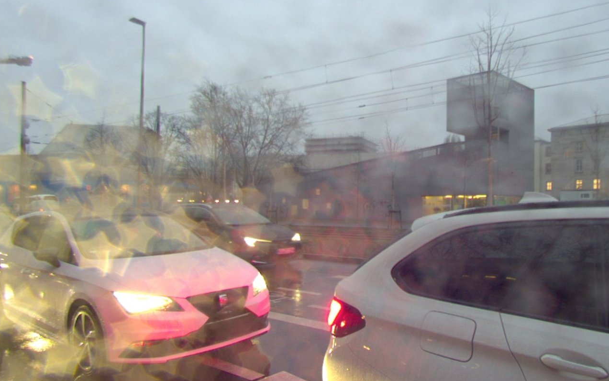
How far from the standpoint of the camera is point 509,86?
10.8m

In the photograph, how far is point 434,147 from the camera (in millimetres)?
45239

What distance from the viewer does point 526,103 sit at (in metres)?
45.8

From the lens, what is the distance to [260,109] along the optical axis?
78658 mm

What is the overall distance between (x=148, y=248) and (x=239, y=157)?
6291 centimetres

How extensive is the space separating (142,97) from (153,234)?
15185 millimetres

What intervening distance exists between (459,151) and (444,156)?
1.67 m

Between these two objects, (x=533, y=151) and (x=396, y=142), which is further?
(x=533, y=151)

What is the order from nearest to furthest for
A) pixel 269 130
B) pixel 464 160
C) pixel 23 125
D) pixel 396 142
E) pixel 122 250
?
pixel 122 250
pixel 396 142
pixel 23 125
pixel 464 160
pixel 269 130

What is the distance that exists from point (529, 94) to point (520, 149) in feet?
20.7

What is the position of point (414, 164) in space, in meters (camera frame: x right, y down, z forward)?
(11.06, -2.53, 46.90)

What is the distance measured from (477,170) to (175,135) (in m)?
41.3

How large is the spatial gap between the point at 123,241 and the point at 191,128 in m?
61.1

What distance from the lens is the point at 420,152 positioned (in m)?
46.4

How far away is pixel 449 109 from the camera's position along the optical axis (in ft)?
145

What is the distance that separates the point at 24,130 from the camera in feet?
118

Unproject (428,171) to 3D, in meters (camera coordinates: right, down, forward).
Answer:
(12.20, -1.79, 45.64)

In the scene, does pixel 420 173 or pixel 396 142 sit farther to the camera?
pixel 420 173

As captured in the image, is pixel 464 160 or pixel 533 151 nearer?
pixel 464 160

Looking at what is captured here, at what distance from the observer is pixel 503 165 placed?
42145mm

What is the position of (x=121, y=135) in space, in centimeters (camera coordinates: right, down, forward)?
(-2730, -809, 7521)

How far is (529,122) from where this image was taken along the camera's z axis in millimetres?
46356

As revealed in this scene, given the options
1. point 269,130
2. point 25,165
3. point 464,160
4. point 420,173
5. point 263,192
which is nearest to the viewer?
point 25,165
